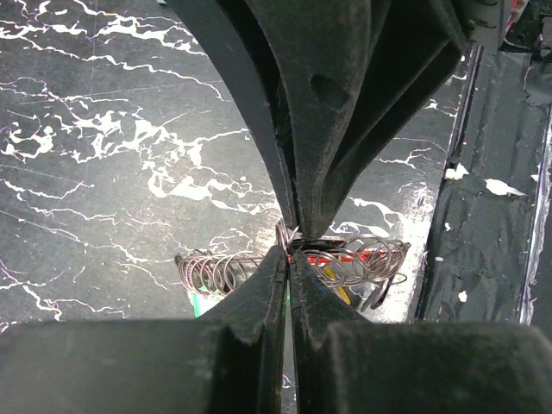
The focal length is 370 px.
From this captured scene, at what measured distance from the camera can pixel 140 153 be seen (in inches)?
12.07

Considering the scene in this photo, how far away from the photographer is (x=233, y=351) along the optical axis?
41mm

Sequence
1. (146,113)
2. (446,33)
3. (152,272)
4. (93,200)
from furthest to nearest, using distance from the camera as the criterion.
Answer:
(146,113) → (93,200) → (152,272) → (446,33)

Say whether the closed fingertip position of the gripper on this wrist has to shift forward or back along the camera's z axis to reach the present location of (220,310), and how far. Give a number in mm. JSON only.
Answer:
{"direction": "back", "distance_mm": 66}

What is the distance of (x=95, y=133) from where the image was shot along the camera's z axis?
0.32m

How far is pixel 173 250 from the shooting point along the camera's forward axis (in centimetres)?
27.8

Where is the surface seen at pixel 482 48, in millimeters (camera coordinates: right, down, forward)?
(181, -138, 316)

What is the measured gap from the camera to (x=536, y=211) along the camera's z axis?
0.872 feet

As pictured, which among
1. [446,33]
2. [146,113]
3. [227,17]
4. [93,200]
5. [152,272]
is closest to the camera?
[227,17]

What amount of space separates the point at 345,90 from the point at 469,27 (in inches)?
2.01

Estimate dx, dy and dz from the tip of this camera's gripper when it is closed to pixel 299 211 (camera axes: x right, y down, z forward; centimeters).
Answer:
(0.3, -1.8, -2.5)

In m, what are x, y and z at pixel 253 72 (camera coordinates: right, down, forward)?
(-0.005, -0.028, 0.079)

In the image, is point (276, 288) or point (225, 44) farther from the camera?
point (276, 288)

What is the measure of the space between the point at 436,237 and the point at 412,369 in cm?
26.1

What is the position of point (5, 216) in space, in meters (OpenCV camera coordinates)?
(-0.211, 0.007, 0.297)

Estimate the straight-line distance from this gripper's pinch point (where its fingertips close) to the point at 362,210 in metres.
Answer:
0.14

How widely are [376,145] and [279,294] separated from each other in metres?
0.06

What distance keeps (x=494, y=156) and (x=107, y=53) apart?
1.130 ft

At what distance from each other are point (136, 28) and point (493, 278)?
0.37m

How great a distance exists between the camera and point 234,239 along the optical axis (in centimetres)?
27.7

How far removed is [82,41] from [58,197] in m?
0.15

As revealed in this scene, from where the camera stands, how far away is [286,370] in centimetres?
8.7

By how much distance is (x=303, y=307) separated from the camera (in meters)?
0.08

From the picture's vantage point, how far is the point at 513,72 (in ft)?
1.01

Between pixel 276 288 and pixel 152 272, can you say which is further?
pixel 152 272

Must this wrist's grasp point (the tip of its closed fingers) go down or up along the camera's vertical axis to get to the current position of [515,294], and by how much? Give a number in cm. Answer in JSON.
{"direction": "down", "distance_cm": 4.2}

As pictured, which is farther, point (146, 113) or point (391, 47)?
point (146, 113)
